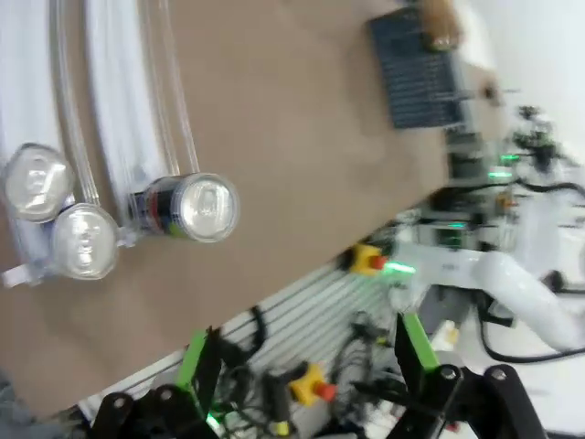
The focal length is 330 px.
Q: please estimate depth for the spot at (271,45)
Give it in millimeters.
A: It's 464 millimeters away.
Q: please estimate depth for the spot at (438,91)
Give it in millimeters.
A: It's 684 millimeters away.
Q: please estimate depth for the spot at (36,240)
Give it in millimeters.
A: It's 257 millimeters away.
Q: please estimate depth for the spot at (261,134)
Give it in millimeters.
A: It's 466 millimeters away.
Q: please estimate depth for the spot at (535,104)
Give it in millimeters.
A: It's 3035 millimeters away.
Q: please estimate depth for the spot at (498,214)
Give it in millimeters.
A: It's 2378 millimeters away.
